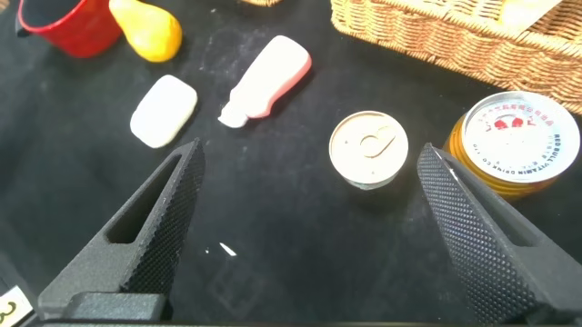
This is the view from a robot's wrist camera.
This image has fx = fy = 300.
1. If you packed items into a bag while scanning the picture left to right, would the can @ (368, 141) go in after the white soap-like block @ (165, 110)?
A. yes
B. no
A.
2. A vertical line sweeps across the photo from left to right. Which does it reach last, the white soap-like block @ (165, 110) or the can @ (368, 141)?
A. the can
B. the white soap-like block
A.
